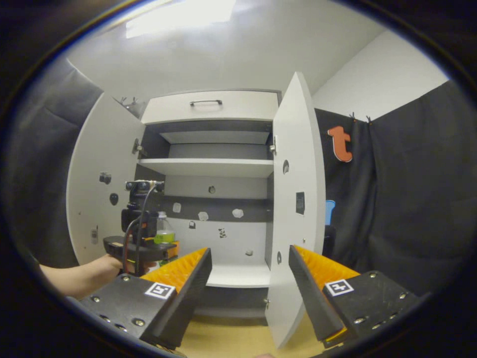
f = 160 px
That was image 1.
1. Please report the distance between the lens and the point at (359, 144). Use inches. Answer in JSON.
{"estimate_in": 34.1}
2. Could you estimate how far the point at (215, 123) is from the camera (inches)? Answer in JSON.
{"estimate_in": 20.5}
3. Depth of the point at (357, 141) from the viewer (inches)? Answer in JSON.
{"estimate_in": 34.2}
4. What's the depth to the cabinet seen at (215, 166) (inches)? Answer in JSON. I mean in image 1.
{"estimate_in": 21.0}
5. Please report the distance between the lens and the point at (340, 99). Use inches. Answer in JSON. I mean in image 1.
{"estimate_in": 51.7}
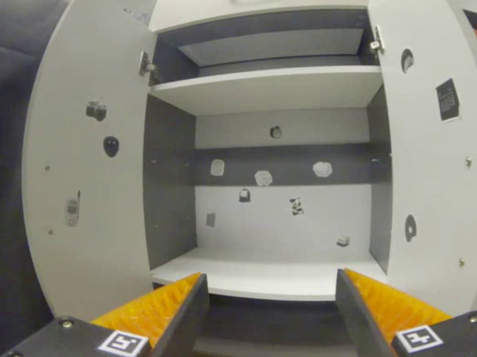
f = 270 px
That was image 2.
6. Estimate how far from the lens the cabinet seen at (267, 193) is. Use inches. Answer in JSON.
{"estimate_in": 28.4}
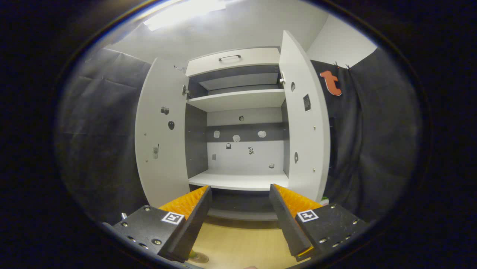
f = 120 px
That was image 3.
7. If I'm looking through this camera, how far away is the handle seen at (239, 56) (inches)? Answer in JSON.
{"estimate_in": 18.6}
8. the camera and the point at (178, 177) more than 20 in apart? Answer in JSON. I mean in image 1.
{"estimate": true}
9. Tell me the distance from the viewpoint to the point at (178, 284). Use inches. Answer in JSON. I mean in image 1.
{"estimate_in": 3.1}
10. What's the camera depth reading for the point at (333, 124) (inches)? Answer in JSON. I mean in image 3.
{"estimate_in": 27.8}
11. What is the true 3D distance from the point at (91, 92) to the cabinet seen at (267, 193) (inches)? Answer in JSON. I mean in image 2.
{"estimate_in": 20.7}
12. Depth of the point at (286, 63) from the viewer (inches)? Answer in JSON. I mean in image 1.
{"estimate_in": 53.8}
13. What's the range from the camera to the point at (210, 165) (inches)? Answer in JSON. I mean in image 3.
{"estimate_in": 31.5}
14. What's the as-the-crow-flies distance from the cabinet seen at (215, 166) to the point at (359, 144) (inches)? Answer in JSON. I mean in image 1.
{"estimate_in": 39.6}
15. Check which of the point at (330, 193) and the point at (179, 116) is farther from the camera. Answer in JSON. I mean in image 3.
{"estimate": "point at (330, 193)"}
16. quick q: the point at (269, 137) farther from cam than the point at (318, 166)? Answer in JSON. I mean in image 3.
{"estimate": true}
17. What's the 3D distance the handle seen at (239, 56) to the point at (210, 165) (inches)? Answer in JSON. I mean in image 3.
{"estimate_in": 30.9}
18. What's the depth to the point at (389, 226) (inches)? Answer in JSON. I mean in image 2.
{"estimate_in": 17.9}
